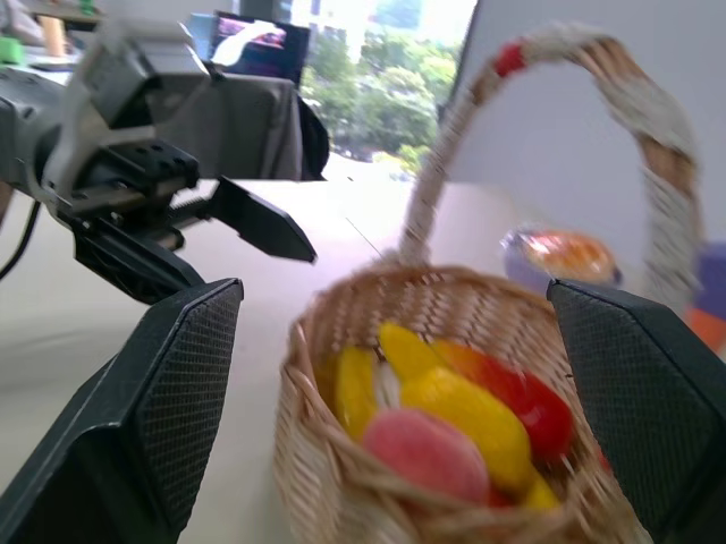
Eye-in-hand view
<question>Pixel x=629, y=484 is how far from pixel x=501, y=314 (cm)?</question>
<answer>Straight line: 24.2 cm.</answer>
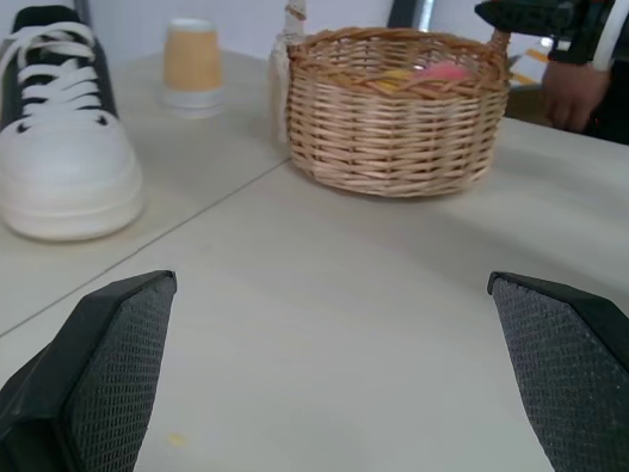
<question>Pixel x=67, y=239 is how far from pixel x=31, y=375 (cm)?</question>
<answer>Straight line: 28.3 cm.</answer>
